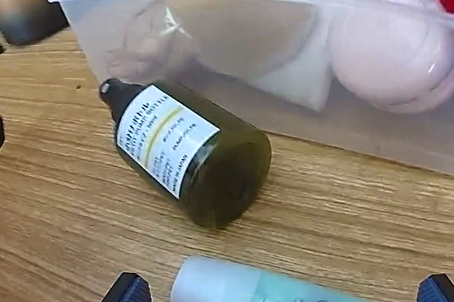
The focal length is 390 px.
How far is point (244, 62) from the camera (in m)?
0.148
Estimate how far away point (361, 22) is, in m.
0.115
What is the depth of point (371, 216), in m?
0.151
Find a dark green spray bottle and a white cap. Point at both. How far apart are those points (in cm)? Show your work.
Dark green spray bottle: pixel (186, 151), depth ≈ 12.5 cm
White cap: pixel (212, 294), depth ≈ 12.1 cm
Difference across the image ≈ 4.7 cm
Depth difference = 12.5 - 12.1 = 0.4 cm
Total distance = √(difference across the image² + depth difference²) = √(4.7² + 0.4²) = 4.7 cm
